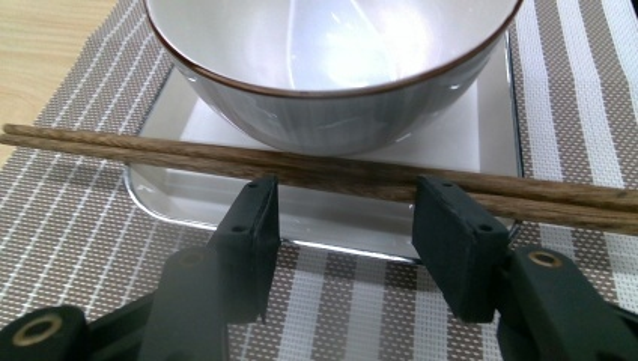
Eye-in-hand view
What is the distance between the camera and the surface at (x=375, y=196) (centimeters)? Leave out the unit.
10.0
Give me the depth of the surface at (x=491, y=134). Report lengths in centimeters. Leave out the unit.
13.9
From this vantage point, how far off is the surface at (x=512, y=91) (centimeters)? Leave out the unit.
13.4
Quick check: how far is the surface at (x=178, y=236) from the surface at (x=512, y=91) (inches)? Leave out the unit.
5.9
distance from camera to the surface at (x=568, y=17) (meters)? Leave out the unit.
0.176
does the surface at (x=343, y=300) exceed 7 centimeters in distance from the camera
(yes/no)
yes
